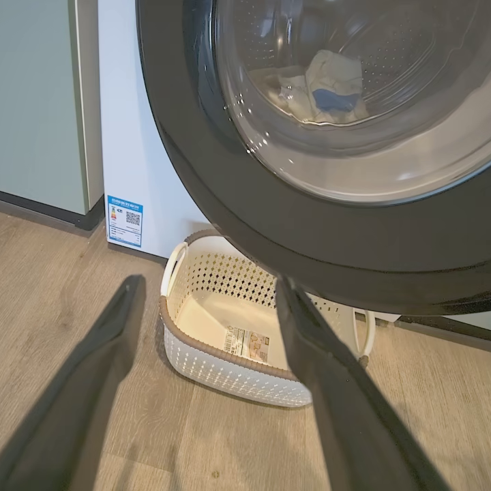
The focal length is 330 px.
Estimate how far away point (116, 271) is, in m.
0.667
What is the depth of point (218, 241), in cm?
57.0
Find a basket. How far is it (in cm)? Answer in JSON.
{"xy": [251, 365], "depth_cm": 40.5}
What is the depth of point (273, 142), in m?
0.427
